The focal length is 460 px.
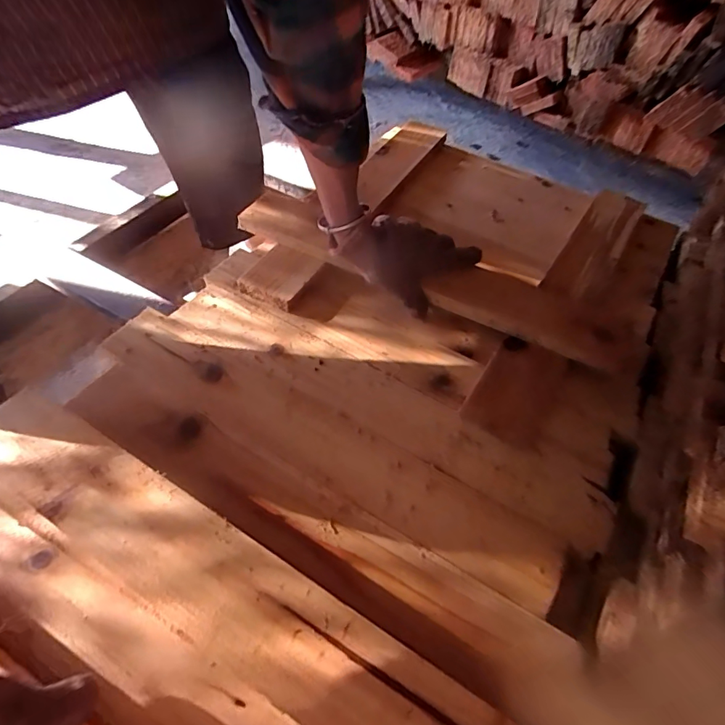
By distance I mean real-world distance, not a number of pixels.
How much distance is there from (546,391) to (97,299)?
0.674 metres

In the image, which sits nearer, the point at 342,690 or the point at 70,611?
the point at 342,690

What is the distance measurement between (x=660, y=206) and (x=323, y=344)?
114.5 cm

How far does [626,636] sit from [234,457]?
35.5cm

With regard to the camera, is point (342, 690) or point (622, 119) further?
point (622, 119)

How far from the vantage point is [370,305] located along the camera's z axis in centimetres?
56.3

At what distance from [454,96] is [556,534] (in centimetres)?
143.3

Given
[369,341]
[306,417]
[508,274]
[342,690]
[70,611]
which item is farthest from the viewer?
[508,274]

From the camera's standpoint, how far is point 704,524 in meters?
0.303

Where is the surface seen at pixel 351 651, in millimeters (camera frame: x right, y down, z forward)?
(-8, 194, 306)

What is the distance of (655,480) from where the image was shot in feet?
1.453

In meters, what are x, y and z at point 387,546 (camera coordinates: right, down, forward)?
(0.021, 0.157, 0.388)

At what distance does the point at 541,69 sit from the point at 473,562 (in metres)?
1.000

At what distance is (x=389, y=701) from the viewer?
0.291 meters

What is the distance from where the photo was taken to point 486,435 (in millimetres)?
458

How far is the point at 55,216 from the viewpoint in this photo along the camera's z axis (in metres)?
1.017

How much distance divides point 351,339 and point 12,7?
42.4 cm

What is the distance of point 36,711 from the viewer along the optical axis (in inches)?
10.10

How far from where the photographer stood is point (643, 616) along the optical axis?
0.351 metres

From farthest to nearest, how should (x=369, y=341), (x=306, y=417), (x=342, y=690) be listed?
(x=369, y=341) → (x=306, y=417) → (x=342, y=690)

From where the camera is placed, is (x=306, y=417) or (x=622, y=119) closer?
(x=306, y=417)

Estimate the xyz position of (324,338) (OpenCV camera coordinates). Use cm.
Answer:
(-4.4, -2.8, 52.4)

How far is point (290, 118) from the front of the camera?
1.235ft
